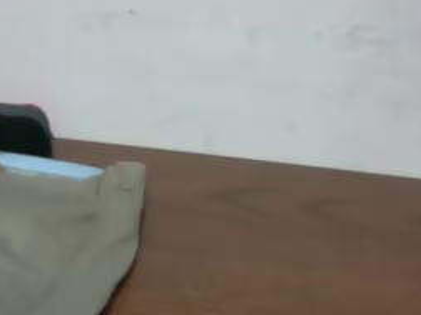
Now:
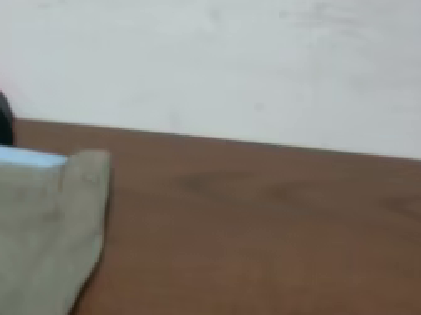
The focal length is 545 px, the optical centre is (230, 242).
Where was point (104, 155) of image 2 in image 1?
[140, 167]
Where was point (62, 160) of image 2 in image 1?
[99, 172]
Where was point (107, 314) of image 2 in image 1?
[141, 312]
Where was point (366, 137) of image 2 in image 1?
[398, 159]
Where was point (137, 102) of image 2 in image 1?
[172, 122]
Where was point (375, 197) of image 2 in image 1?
[408, 215]
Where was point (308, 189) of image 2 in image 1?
[340, 206]
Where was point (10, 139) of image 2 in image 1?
[49, 152]
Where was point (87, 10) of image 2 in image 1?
[128, 33]
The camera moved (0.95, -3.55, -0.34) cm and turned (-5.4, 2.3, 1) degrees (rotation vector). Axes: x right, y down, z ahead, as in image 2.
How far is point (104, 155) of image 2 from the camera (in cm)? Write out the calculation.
Same point in image 1: (140, 167)
Lens distortion: small
With the camera's turn undone = (140, 167) rotated by (5.4, -2.3, -1) degrees = (114, 115)
Disparity in y = 115 - 155 = -40 px
Pixels from centre = 115 - 242 = -127 px
Depth = (focal length × move down - pixels from centre × move ahead) / disparity = (545 × (-3.55) - (-127) × (-0.34)) / (-40) = (-1934.75 - 43.18) / (-40) = -1977.93 / (-40) = 49.4 cm
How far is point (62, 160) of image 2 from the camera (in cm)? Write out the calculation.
Same point in image 1: (99, 172)
Lens distortion: small
With the camera's turn undone = (99, 172) rotated by (5.4, -2.3, -1) degrees = (72, 121)
Disparity in y = 121 - 160 = -39 px
Pixels from centre = 121 - 242 = -121 px
Depth = (focal length × move down - pixels from centre × move ahead) / disparity = (545 × (-3.55) - (-121) × (-0.34)) / (-39) = (-1934.75 - 41.14) / (-39) = -1975.89 / (-39) = 50.7 cm
